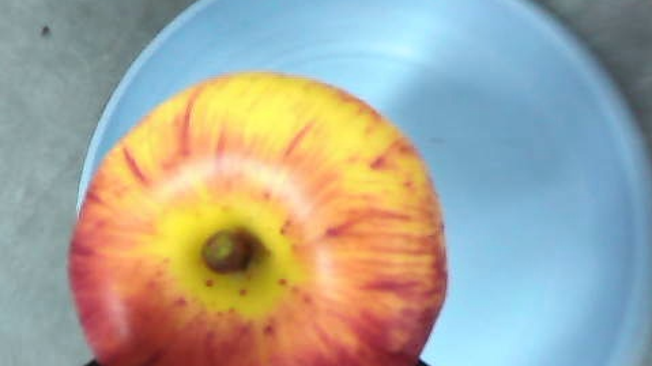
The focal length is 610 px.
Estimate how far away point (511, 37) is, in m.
0.204
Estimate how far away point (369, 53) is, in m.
0.222
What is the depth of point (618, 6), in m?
0.214
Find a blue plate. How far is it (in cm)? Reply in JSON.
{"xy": [524, 131], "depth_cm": 21.0}
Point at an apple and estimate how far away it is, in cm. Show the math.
Pixel: (257, 267)
Opposite edges: (88, 187), (426, 335)
Apparent size = √((426 − 88)² + (335 − 187)²) = 369 px
True size ≈ 6.3 cm
Depth = focal length × true size / apparent size = 610 × 6.3 / 369 = 10.4 cm
